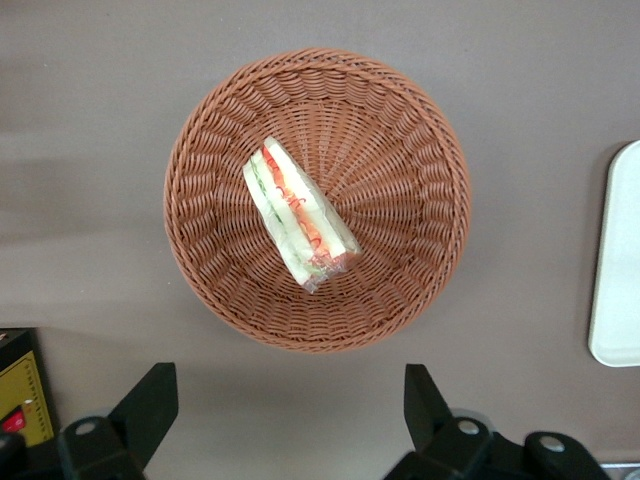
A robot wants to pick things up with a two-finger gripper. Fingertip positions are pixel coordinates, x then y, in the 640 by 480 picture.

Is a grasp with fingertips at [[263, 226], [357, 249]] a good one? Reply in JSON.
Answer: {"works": false, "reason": "slips"}

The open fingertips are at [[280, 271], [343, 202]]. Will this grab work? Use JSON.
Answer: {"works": true}

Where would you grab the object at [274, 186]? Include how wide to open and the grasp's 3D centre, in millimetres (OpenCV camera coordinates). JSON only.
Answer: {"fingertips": [[273, 257], [333, 199]], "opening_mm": 72, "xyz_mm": [-17, -14, 330]}

